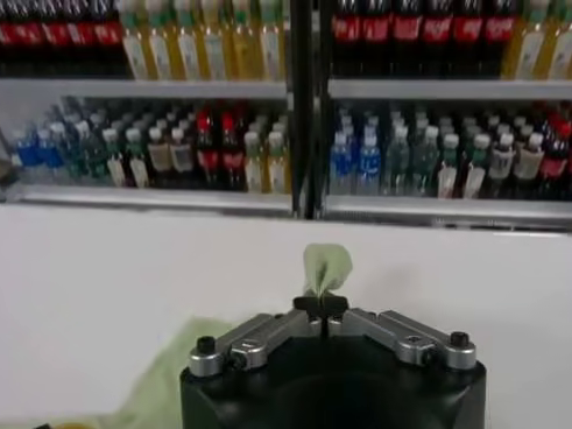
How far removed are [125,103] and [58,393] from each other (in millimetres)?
1288

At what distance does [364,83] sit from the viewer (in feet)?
3.126

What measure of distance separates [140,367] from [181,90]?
928 mm

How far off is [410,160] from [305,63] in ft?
1.330

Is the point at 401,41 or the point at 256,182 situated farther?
the point at 256,182

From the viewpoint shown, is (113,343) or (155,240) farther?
(155,240)

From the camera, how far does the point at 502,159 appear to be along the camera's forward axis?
3.260ft

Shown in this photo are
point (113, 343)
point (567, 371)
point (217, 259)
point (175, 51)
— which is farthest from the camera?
point (175, 51)

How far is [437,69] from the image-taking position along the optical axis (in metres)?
0.952

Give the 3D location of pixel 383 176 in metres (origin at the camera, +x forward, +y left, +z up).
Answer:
(1.098, -0.283, 0.109)

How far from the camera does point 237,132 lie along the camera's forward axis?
3.697 feet

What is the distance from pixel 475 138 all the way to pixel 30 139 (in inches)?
52.17

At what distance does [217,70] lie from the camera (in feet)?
3.397

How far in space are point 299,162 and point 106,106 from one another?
723 mm

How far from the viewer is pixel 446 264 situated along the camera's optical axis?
12.00 inches

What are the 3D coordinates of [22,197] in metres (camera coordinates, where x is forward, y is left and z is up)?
(1.280, 0.838, 0.053)

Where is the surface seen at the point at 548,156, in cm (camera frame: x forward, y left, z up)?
(98.0, -69.8, 15.4)

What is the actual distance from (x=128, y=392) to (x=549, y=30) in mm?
1082

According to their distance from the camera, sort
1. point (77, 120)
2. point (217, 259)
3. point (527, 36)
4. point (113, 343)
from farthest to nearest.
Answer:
point (77, 120), point (527, 36), point (217, 259), point (113, 343)

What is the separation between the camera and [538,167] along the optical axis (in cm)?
100.0

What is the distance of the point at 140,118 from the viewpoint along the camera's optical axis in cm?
129.5

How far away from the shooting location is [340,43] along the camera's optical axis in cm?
95.2

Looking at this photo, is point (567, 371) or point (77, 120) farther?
point (77, 120)
